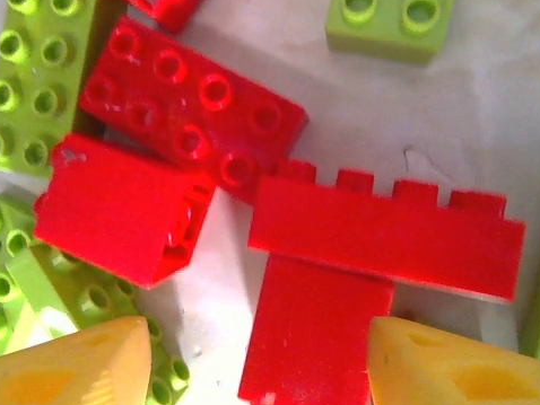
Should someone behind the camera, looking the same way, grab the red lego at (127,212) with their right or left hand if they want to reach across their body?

right

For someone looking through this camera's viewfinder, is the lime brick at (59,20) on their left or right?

left

